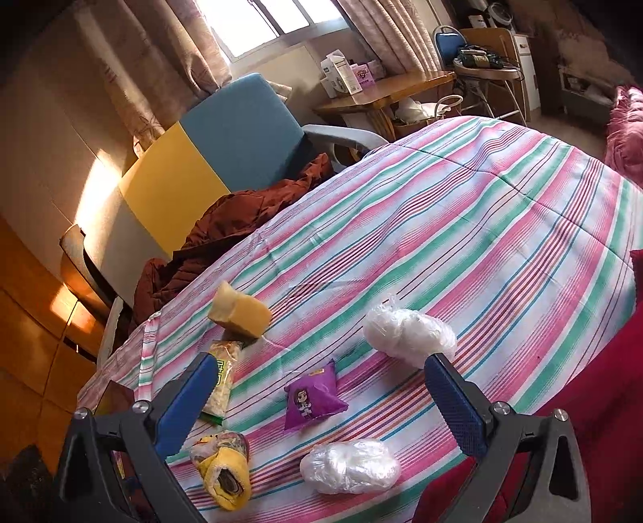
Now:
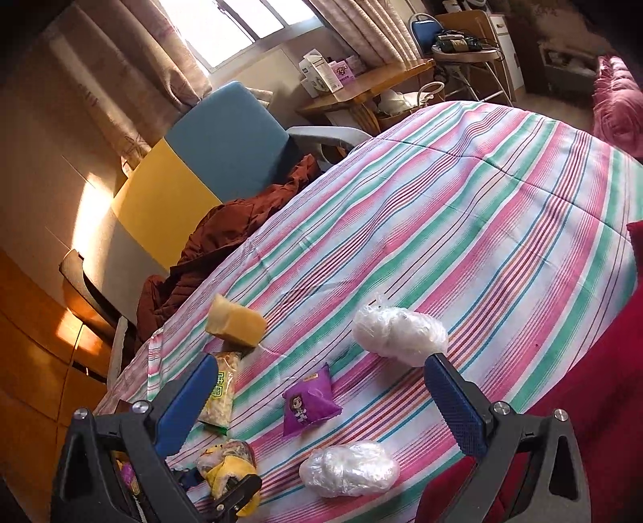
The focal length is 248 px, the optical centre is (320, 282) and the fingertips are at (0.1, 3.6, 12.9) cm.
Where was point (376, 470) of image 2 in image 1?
[379, 468]
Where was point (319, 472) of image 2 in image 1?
[321, 468]
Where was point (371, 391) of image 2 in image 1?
[377, 390]
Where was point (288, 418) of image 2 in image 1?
[291, 411]
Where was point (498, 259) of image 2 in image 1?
[506, 272]
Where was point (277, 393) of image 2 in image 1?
[279, 386]
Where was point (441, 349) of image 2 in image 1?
[447, 352]
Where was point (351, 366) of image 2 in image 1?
[357, 364]
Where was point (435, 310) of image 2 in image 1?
[444, 316]
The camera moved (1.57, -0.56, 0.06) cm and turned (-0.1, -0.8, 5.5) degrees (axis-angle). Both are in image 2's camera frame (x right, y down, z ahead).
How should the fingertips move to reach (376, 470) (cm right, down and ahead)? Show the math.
Match in image 1: (379, 468)
Lens distortion: too large to triangulate
Estimated depth ≈ 12.3 cm
Right of the camera ≈ 3.6 cm
Down from the camera ≈ 12.2 cm
Offset = (right, down, depth) - fingertips = (3.6, 12.2, 12.3) - (0.1, 3.6, 12.9) = (3.5, 8.6, -0.6) cm
Between the fingers? no
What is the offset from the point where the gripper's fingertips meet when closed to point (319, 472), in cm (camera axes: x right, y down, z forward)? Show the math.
Match in image 1: (321, 468)
Lens distortion: too large to triangulate
Estimated depth ≈ 13.3 cm
Right of the camera ≈ -0.1 cm
Down from the camera ≈ 13.0 cm
Offset = (right, down, depth) - fingertips = (-0.1, 13.0, 13.3) - (0.1, 3.6, 12.9) = (-0.2, 9.4, 0.4) cm
Between the fingers? no
